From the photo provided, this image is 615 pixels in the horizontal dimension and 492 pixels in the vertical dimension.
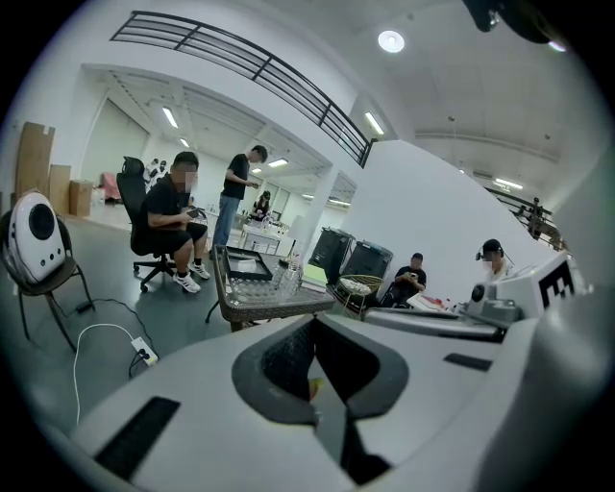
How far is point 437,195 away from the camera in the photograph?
203.1cm

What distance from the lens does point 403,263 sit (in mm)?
2302

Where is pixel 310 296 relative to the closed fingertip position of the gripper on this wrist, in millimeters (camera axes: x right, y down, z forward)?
(0, 224, 656)

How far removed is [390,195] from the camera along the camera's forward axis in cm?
269.7

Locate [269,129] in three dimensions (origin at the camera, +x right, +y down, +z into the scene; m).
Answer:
(-0.825, -2.413, 2.479)

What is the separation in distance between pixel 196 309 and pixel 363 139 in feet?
14.83

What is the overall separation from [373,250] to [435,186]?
1.80 meters

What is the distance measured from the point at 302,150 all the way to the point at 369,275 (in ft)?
10.38

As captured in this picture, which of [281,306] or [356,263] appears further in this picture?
[356,263]

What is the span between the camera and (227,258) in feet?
2.34

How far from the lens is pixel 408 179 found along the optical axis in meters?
2.46

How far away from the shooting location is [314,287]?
0.84 metres

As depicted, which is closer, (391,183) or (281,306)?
(281,306)

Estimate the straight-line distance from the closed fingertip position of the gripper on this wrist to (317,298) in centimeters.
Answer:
70.5

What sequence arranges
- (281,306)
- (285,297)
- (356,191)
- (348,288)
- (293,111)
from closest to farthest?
1. (281,306)
2. (285,297)
3. (348,288)
4. (293,111)
5. (356,191)

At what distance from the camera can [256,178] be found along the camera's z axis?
5340mm

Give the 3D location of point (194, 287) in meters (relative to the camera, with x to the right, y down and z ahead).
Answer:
(-1.109, 0.409, 1.162)

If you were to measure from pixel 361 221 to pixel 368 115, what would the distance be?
3082 millimetres

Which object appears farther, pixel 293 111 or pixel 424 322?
pixel 293 111

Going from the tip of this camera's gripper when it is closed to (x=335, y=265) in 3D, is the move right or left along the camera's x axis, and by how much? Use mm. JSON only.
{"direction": "right", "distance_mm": 497}

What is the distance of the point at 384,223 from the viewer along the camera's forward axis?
268.7 centimetres

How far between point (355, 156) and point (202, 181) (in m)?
4.98

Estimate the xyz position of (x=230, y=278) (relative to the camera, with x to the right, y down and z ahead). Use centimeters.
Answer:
(-36.5, 15.1, 61.3)

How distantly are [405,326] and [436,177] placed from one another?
10.935 feet

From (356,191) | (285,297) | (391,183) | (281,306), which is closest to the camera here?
(281,306)

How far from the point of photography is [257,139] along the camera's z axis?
9.389 ft

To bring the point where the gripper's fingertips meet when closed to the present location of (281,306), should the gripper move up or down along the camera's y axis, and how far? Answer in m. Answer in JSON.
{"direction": "down", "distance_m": 0.196}
